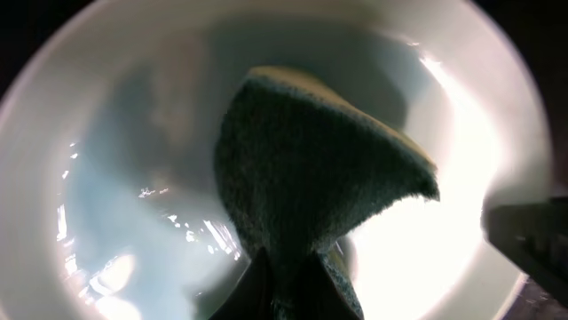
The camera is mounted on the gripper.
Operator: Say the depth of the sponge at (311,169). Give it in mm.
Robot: 88
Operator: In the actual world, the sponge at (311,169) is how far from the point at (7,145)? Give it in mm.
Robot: 89
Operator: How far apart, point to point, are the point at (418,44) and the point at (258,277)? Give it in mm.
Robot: 87
